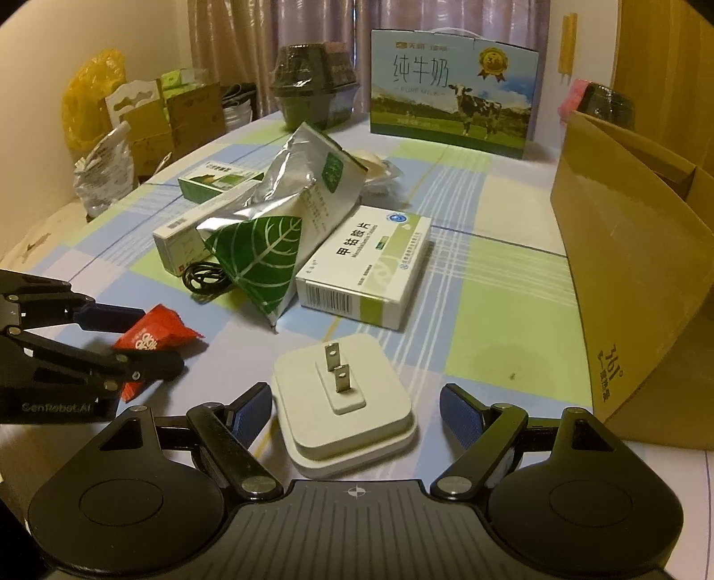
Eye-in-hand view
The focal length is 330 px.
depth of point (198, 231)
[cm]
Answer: about 19.7 cm
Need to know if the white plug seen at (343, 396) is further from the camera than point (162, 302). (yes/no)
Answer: no
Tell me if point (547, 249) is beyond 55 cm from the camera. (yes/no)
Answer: no
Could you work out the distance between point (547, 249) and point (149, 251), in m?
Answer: about 0.399 m
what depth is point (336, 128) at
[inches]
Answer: about 22.5 in
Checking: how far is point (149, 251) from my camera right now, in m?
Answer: about 0.290 m
